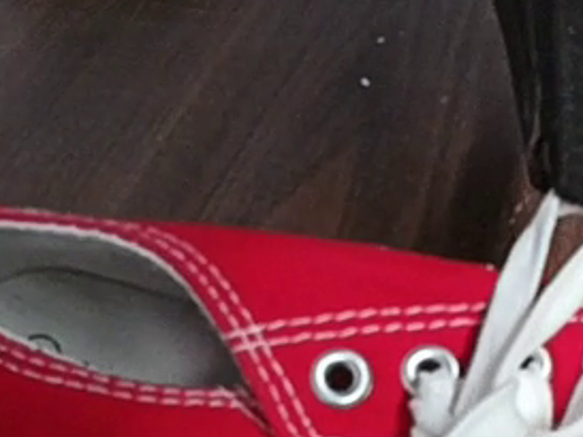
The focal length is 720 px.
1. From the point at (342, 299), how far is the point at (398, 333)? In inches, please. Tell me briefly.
I get 0.4 inches.
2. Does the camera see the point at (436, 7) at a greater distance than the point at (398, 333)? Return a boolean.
true
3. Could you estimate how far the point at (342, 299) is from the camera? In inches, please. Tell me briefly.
Maybe 4.7 inches.
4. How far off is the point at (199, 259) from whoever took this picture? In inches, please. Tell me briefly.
Around 4.7 inches.
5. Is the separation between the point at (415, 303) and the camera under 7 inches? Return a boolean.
true
